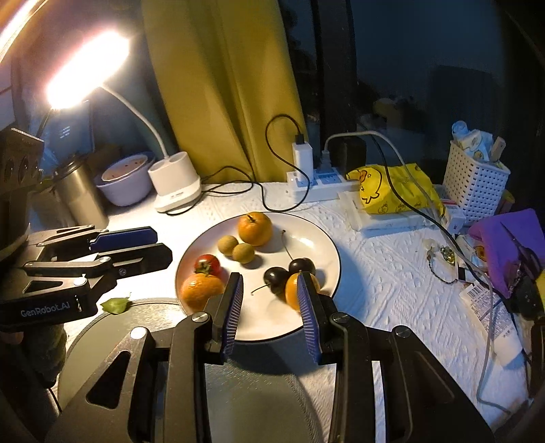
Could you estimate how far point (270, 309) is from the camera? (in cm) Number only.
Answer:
19.3
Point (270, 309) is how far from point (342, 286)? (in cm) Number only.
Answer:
8.0
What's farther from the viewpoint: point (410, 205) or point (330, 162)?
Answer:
point (330, 162)
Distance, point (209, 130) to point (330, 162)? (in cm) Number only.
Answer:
22.4
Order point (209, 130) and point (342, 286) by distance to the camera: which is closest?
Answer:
point (342, 286)
